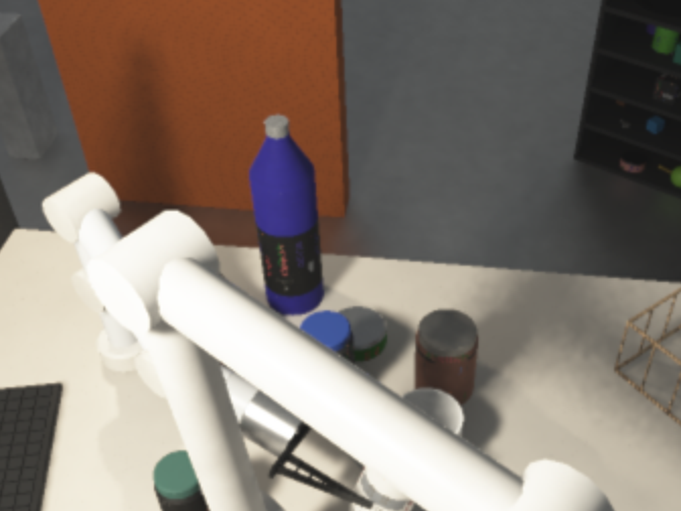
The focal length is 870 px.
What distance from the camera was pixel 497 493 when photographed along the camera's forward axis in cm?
51.4

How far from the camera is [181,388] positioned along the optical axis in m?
0.710

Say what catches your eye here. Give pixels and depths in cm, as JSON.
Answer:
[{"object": "bottle", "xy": [286, 222], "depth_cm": 118.0}, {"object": "jar", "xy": [446, 353], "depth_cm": 108.0}]

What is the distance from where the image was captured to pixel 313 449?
3.664 ft

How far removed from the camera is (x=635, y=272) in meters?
2.541

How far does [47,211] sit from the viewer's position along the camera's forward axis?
1.080m

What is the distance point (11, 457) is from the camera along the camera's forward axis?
1114mm

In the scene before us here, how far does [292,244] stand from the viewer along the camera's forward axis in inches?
47.52

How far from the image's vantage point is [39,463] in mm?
1104
